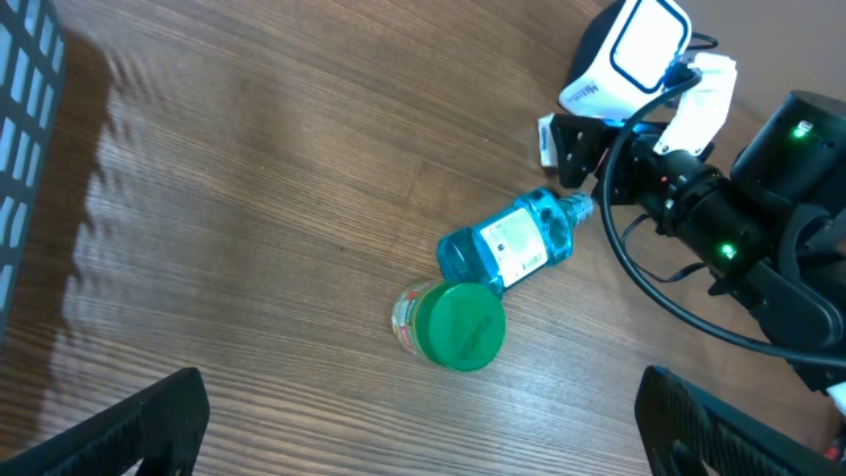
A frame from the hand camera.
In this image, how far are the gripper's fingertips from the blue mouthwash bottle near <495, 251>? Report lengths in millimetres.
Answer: 301 mm
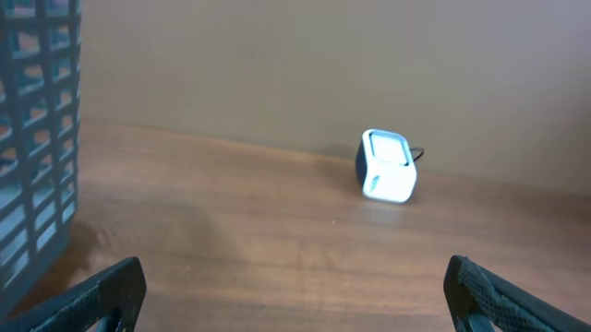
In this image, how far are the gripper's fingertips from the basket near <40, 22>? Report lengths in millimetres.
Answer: 240 mm
